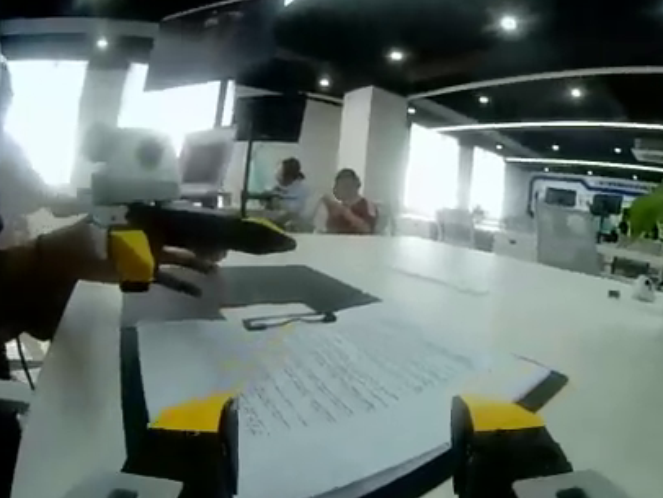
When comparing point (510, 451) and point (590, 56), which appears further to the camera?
point (590, 56)

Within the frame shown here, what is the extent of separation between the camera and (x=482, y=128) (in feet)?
17.944

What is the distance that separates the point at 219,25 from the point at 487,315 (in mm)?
1237

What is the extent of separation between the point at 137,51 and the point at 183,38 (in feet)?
11.342

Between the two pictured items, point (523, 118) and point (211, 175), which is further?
point (523, 118)

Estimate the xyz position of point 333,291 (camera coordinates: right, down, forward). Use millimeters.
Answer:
(3, 59, 477)

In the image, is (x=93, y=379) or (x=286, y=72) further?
(x=286, y=72)

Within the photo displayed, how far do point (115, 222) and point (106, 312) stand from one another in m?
0.141

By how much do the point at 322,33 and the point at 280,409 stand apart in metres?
4.095

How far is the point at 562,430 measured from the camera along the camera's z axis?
0.535ft

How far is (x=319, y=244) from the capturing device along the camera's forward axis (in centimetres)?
95.4

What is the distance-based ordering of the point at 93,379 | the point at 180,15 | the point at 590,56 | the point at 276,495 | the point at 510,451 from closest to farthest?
the point at 510,451 < the point at 276,495 < the point at 93,379 < the point at 180,15 < the point at 590,56

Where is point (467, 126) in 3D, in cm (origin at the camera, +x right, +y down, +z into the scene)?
(244.7, -220.2, 554.9)

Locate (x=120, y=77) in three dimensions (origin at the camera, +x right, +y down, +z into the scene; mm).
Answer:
(-2901, -2290, 3570)

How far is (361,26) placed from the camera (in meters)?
3.163

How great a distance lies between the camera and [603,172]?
186.05 inches

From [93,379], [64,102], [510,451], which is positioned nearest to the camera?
[510,451]

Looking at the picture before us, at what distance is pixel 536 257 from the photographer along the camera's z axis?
4.700 ft

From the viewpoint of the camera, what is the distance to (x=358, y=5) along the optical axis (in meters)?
2.772

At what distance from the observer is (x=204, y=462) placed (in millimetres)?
68

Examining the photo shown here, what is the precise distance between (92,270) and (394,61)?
4.420m

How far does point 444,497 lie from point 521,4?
3.527m

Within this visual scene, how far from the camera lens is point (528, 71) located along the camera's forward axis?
3.271 meters
